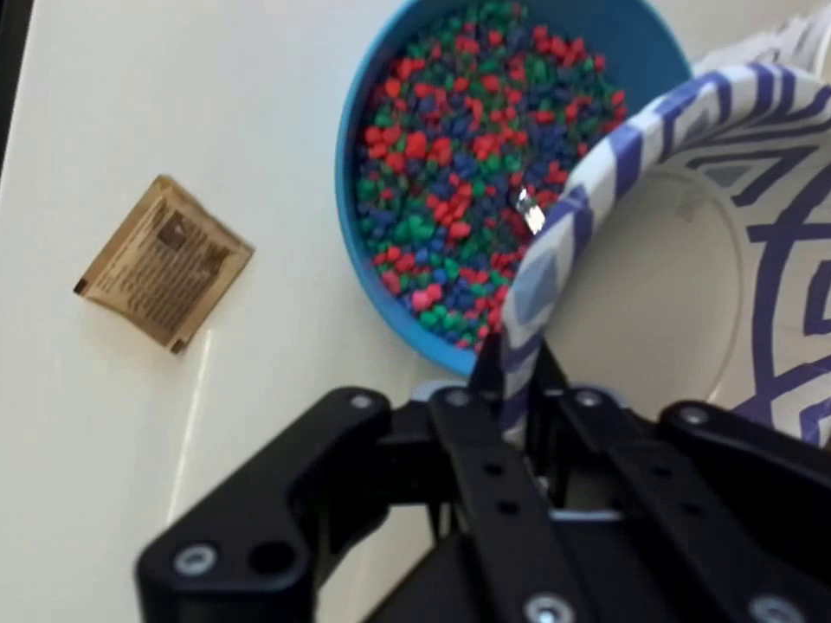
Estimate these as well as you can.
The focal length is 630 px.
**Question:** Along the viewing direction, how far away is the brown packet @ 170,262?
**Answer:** 0.27 m.

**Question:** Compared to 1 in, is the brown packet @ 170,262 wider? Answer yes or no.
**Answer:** Yes.

